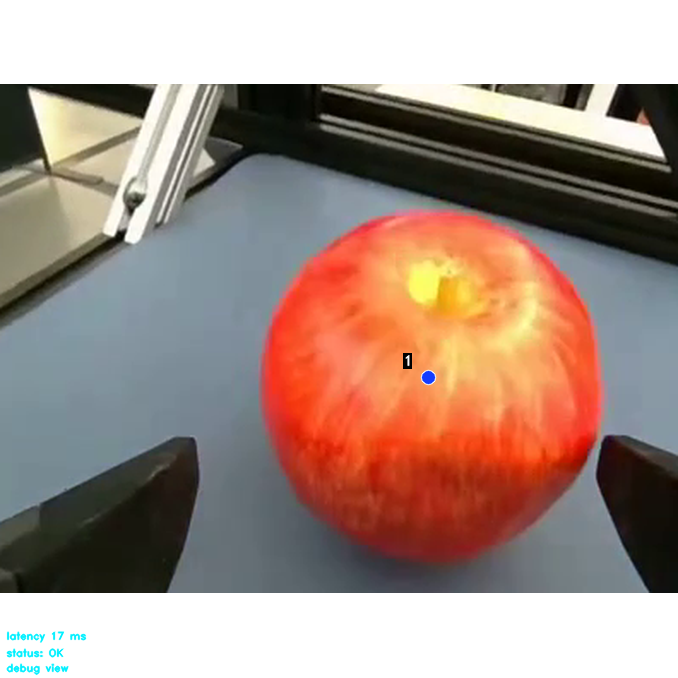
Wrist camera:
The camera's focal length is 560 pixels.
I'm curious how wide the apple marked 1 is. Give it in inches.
Around 2.5 inches.
